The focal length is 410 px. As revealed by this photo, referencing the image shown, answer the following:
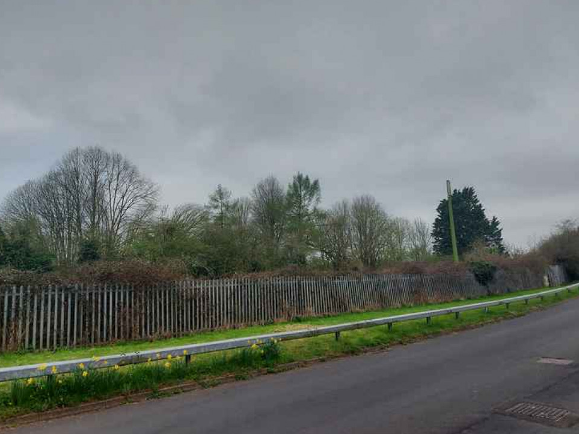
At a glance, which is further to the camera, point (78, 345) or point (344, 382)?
point (78, 345)

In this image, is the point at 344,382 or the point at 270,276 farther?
the point at 270,276

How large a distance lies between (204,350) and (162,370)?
118 centimetres

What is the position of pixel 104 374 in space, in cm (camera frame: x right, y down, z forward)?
(-301, 257, 672)

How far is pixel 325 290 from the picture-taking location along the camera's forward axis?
1824cm

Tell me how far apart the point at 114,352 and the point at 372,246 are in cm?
2867

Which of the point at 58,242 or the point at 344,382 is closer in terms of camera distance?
the point at 344,382

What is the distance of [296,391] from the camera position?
269 inches

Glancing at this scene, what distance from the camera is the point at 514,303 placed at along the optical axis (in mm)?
20163

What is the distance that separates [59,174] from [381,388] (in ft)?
97.5

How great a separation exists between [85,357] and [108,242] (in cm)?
1662

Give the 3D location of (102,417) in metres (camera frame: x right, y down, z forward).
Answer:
(-2.63, 2.83, 5.82)

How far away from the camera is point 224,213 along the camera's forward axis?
31343mm

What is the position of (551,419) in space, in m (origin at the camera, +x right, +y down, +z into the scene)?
(3.16, 2.44, 4.95)

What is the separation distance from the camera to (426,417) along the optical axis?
5.17 metres

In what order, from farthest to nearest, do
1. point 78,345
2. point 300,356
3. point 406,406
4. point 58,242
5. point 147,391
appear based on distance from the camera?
point 58,242, point 78,345, point 300,356, point 147,391, point 406,406

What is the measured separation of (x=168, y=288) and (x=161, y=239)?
9096 mm

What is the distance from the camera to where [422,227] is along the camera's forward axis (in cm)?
5339

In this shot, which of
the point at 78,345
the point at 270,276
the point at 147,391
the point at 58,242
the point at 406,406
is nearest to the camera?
the point at 406,406

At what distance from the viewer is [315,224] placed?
34018 millimetres

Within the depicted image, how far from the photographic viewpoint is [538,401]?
222 inches

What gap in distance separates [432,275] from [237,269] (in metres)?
11.5

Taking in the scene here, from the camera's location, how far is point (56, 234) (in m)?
28.8
